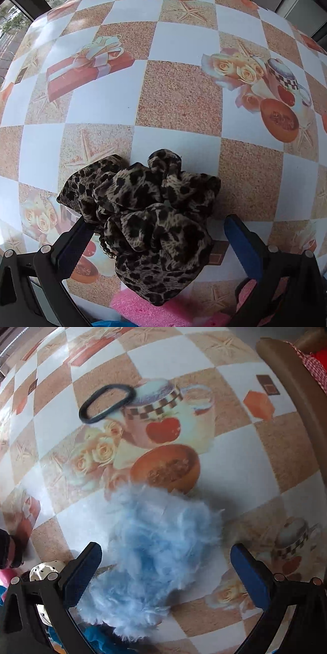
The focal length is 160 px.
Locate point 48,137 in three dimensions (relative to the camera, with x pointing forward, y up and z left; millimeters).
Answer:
(138, 32, 130)

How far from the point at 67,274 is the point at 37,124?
17.0 centimetres

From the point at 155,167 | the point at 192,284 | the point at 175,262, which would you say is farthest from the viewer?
the point at 192,284

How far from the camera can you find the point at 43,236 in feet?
0.442

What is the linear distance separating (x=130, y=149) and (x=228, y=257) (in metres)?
0.149

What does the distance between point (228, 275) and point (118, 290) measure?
0.130m

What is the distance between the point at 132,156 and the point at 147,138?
21 mm

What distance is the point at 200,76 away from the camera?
0.451 feet

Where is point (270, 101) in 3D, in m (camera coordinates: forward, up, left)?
(0.135, 0.072, -0.121)

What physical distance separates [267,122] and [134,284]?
0.192 m

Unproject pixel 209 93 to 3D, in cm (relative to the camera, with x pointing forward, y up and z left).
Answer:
(13.7, 7.0, -4.6)

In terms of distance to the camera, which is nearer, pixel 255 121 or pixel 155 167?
pixel 155 167

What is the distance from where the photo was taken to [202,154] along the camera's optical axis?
0.135m

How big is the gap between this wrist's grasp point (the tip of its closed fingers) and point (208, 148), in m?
0.071

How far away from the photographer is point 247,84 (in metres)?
0.136

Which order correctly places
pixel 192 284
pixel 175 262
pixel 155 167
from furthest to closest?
pixel 192 284
pixel 155 167
pixel 175 262

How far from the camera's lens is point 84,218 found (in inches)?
3.82

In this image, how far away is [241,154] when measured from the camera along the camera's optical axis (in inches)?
5.28

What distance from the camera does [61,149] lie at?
0.138 meters

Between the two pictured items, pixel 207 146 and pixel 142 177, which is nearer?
pixel 142 177

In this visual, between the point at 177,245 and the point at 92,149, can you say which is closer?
the point at 177,245

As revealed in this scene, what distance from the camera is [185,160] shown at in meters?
0.135

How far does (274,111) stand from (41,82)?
29.5cm

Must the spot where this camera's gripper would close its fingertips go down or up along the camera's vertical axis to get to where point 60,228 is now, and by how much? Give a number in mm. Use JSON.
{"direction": "down", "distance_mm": 30}

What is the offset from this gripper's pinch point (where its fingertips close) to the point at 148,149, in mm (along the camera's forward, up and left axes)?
(8, 54, 9)

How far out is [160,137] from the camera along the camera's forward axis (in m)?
0.136

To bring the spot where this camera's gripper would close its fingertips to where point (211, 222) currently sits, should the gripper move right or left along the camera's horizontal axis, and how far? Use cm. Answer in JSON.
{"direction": "right", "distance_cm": 5.0}
